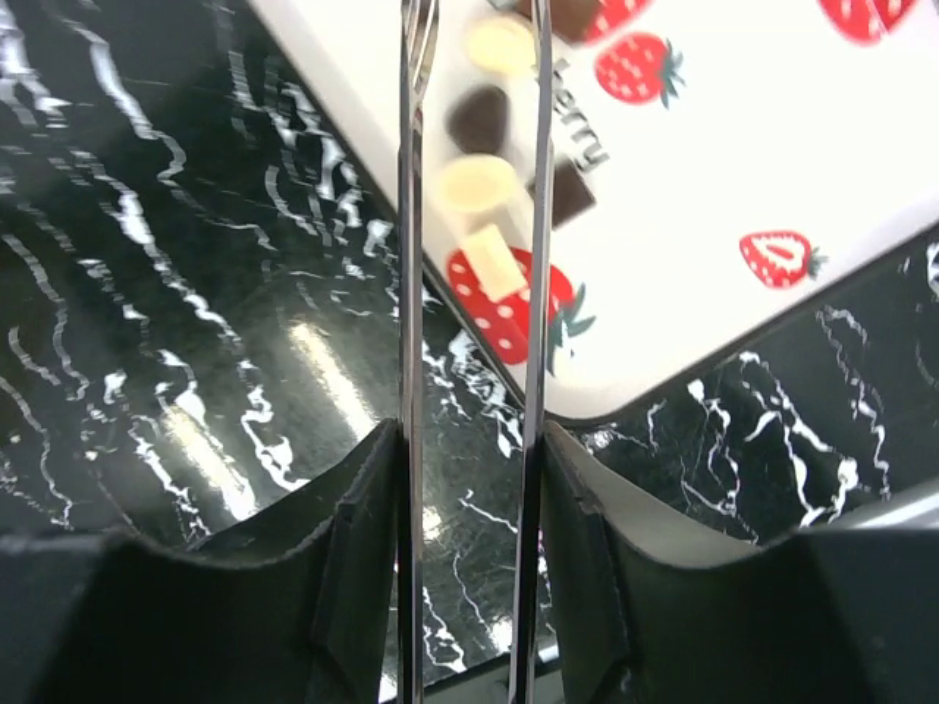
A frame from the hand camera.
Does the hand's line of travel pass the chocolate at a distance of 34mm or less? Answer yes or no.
Yes
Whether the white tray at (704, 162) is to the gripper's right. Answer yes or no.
Yes
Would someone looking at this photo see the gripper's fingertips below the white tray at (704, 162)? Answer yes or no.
Yes
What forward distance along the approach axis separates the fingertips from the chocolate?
194mm
